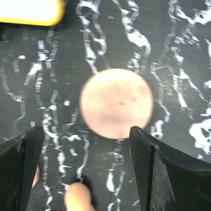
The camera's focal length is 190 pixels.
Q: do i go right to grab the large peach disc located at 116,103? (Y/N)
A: Y
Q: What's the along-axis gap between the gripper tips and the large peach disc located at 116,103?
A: About 0.069 m
